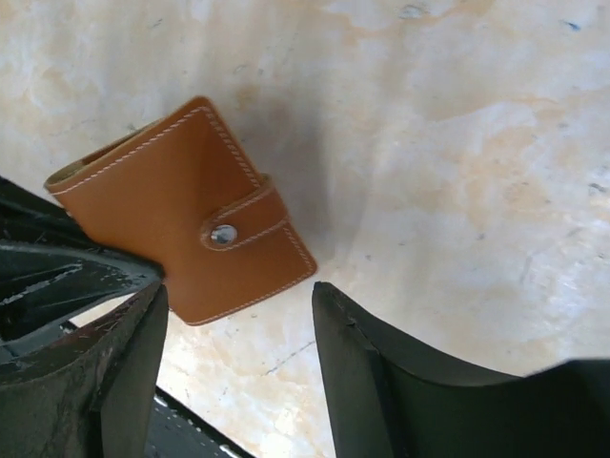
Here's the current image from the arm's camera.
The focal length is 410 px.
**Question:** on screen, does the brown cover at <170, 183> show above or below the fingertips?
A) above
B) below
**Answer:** A)

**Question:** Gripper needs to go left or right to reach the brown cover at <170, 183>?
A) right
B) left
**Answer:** B)

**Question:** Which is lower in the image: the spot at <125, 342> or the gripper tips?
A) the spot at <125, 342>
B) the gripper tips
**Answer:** A)

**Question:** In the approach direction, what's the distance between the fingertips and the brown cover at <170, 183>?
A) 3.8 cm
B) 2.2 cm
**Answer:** A)

